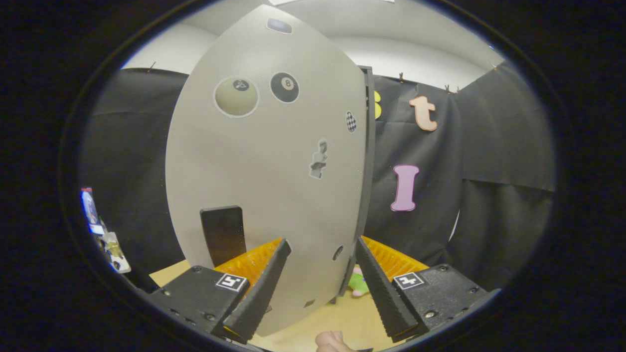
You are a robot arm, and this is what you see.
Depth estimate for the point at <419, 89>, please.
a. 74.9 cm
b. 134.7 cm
a
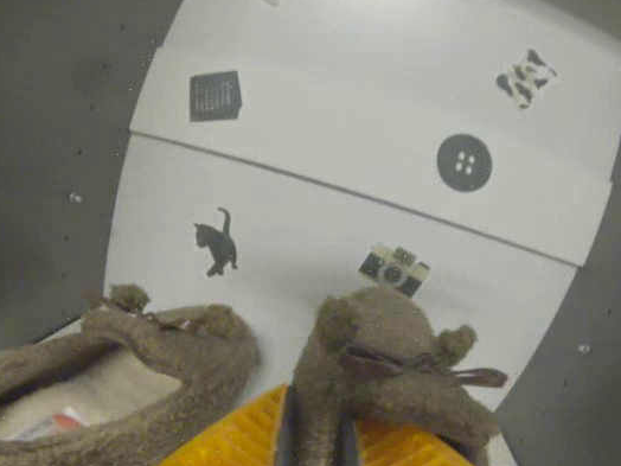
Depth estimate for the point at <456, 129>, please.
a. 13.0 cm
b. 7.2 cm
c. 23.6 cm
c
